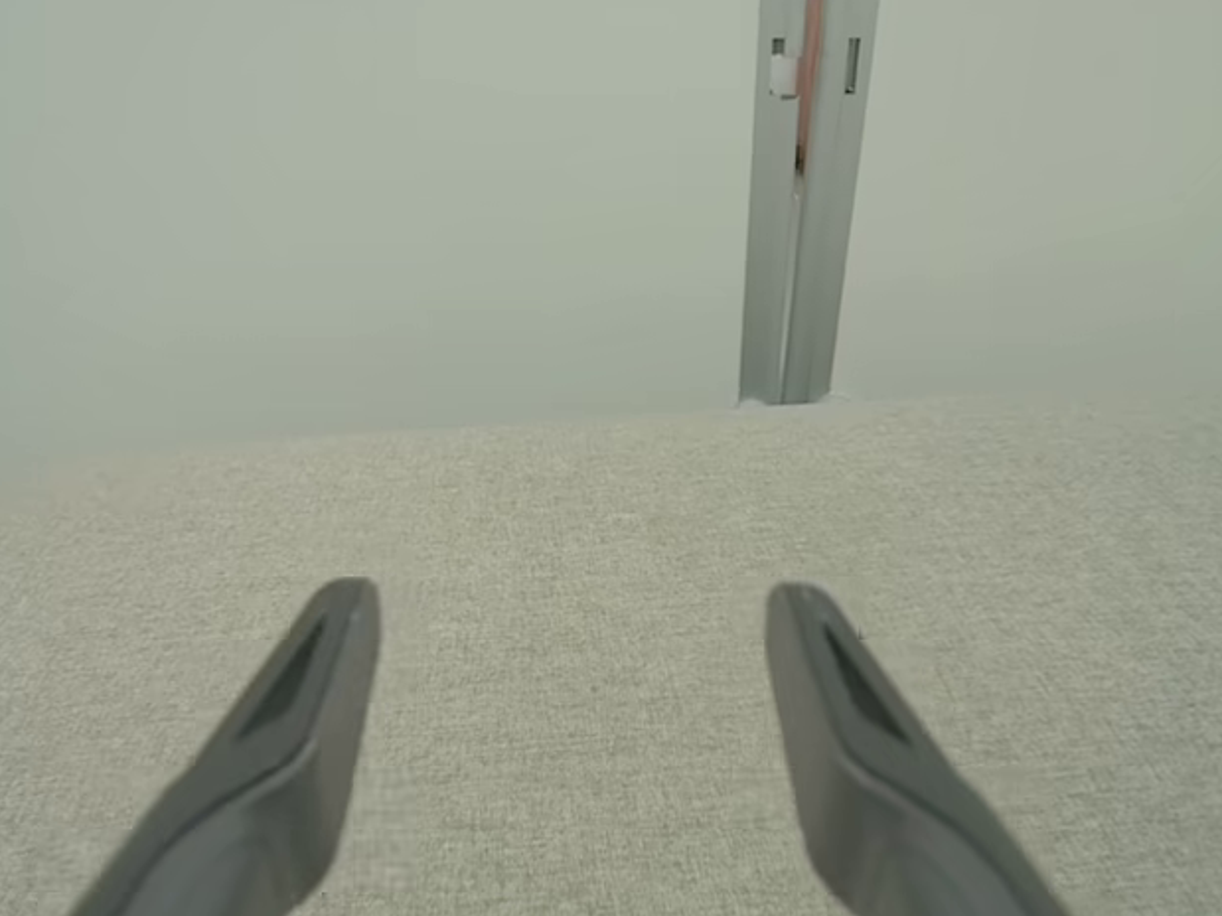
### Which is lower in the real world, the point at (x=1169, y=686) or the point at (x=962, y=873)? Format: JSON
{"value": "point at (x=1169, y=686)"}

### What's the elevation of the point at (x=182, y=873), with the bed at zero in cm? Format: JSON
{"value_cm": 14.2}

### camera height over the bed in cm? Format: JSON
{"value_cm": 19.7}

